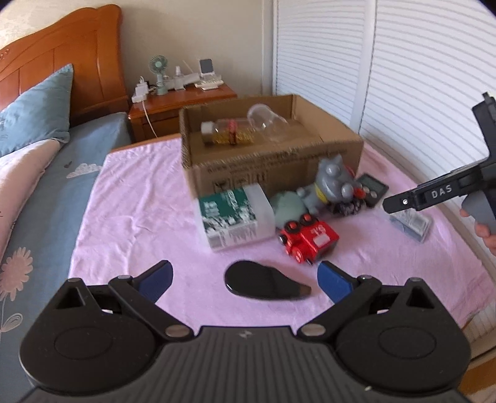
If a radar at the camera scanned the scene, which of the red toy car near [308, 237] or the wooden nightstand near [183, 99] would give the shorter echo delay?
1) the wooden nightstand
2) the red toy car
2
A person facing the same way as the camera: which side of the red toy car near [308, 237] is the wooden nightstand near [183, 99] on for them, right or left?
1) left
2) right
1
